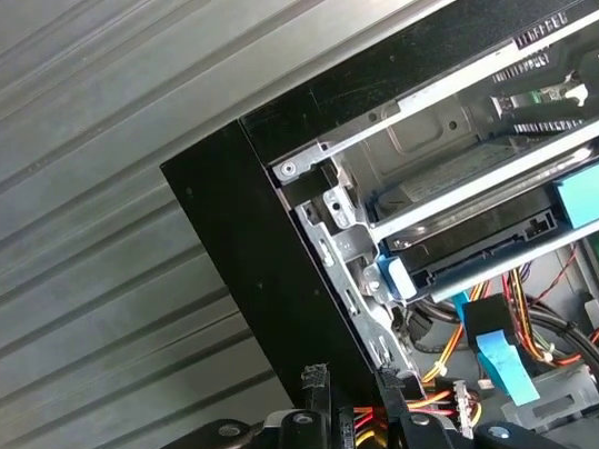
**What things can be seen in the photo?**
A black-edged computer case with metal brackets, colored wires and pieces of blue tape, a ridged grey surface, and a black gripper.

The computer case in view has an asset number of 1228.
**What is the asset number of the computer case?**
1228

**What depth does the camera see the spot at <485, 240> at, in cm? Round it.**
18 centimeters

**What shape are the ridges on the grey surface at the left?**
Long, straight and parallel

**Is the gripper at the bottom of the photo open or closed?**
The gripper is open, with a gap between its two fingers.

